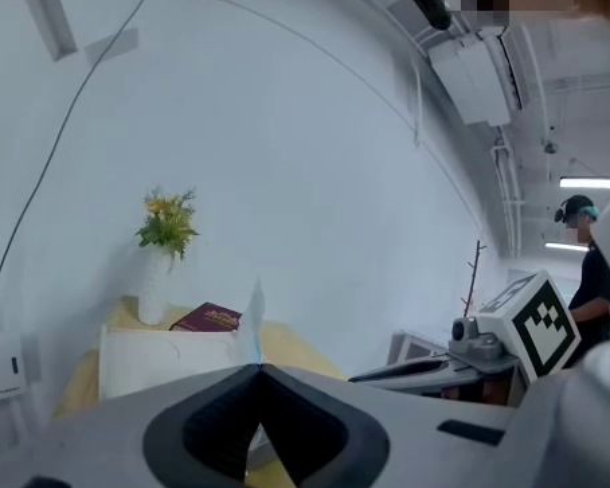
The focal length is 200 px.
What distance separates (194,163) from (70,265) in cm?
50.2

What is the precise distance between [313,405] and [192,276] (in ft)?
2.029

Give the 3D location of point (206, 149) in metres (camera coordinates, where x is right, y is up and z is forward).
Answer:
(-0.309, 0.320, 0.590)

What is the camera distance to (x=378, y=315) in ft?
3.757

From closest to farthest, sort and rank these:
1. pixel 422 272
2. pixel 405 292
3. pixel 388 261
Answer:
1. pixel 388 261
2. pixel 405 292
3. pixel 422 272

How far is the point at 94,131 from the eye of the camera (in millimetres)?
375

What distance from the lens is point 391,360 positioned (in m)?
1.307

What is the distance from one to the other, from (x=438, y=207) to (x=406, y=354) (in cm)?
117.8

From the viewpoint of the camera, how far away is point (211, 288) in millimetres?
601

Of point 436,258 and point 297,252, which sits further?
point 436,258

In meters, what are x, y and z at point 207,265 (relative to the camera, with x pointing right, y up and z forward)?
(-0.310, -0.066, 0.595)

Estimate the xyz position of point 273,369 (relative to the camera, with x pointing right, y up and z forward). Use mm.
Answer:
(-15, -67, 96)

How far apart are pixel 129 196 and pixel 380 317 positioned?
1.336 m

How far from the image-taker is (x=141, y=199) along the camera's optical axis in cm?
47.5

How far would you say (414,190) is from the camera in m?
1.363

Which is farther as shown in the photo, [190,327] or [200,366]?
[190,327]

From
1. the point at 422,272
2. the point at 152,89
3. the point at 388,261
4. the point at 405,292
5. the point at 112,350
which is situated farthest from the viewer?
the point at 422,272

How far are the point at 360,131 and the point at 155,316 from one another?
119.9cm

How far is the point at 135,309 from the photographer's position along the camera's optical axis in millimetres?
395

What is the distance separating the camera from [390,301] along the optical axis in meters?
1.212

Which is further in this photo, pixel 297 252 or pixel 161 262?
pixel 297 252

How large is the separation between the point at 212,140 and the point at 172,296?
536mm

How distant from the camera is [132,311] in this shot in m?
0.383
